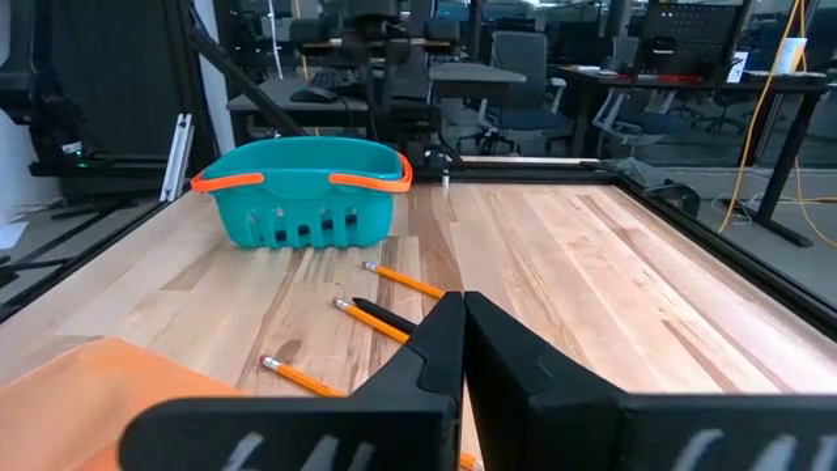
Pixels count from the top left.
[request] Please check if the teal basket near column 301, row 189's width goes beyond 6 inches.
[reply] Yes.
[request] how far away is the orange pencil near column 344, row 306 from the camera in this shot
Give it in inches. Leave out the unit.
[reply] 15.6
